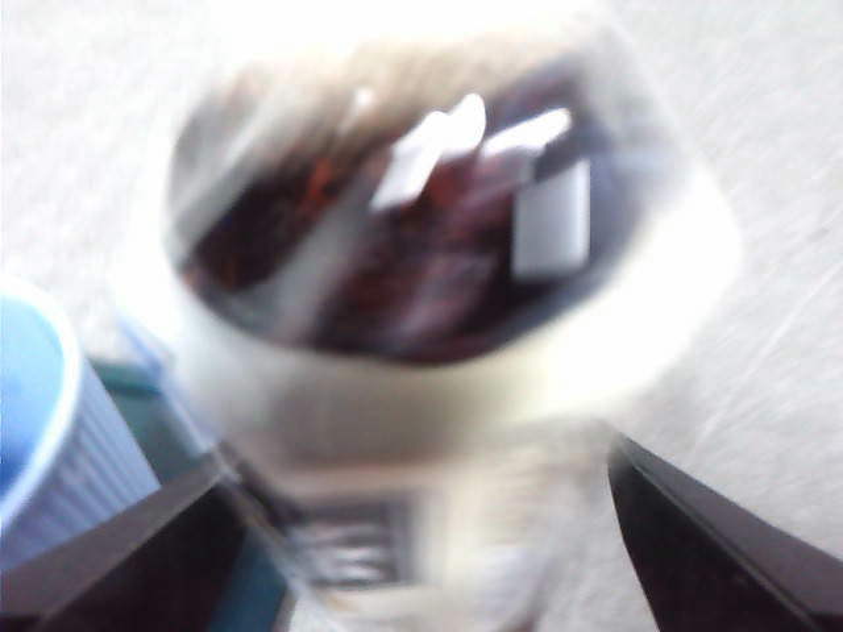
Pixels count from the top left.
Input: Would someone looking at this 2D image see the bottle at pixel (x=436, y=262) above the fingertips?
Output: Yes.
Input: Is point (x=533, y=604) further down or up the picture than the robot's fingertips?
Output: Down.
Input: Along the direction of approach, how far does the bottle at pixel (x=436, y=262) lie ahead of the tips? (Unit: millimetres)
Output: 174mm.
